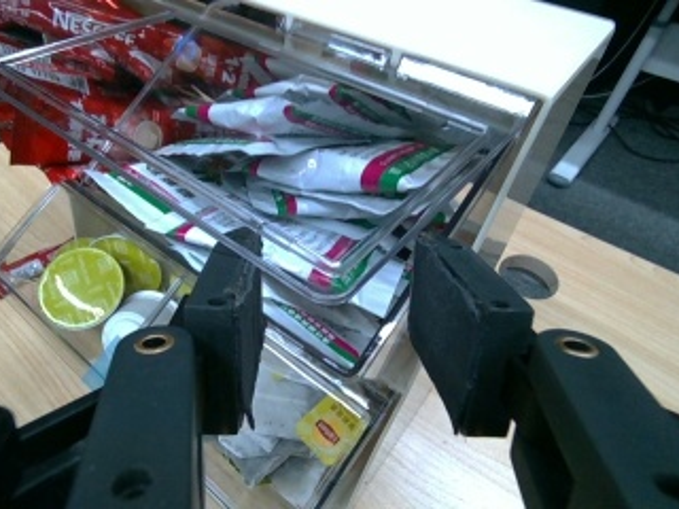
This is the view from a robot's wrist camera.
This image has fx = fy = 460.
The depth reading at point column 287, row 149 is 0.16 metres.
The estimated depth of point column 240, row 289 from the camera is 0.08 metres.
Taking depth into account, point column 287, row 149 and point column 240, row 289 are 0.09 metres apart.
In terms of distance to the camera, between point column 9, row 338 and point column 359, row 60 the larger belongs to point column 9, row 338.
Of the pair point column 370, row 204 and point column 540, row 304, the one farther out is point column 540, row 304.
